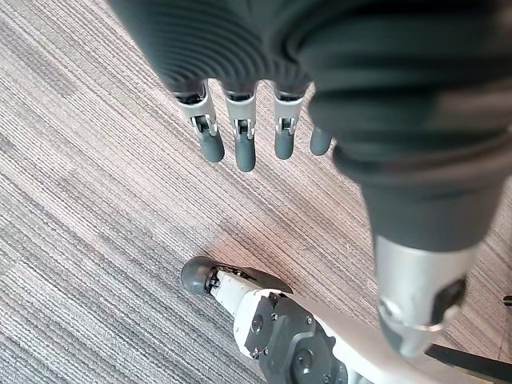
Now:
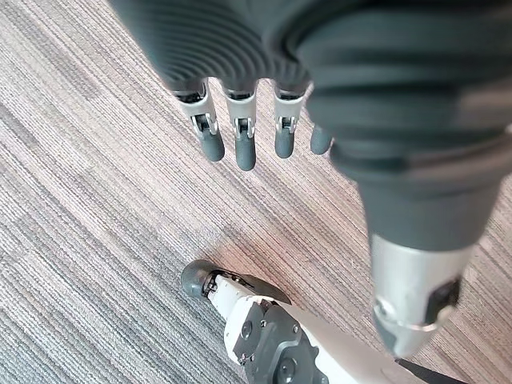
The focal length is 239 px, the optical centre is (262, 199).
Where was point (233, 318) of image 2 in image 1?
[241, 313]
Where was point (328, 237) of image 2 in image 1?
[323, 224]
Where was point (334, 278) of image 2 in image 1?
[331, 263]
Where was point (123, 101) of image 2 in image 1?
[102, 96]
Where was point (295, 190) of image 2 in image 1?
[288, 179]
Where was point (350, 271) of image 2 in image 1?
[346, 255]
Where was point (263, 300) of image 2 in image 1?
[271, 293]
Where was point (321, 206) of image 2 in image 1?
[314, 194]
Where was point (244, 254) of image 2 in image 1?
[242, 247]
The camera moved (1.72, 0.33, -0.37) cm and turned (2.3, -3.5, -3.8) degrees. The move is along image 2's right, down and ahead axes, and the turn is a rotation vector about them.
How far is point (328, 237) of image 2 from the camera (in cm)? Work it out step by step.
Same point in image 1: (323, 224)
Lens distortion: small
With the camera's turn undone = (323, 224) rotated by (-2.3, 3.5, 3.8) degrees = (337, 239)
Shift in x = 337 - 328 = 9 px, too small to triangulate
Depth by eye ≈ 46.4 cm
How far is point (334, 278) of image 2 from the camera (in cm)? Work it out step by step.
Same point in image 1: (331, 263)
Lens distortion: small
With the camera's turn undone = (331, 263) rotated by (-2.3, 3.5, 3.8) degrees = (343, 280)
Shift in x = 343 - 334 = 9 px, too small to triangulate
Depth by eye ≈ 44.8 cm
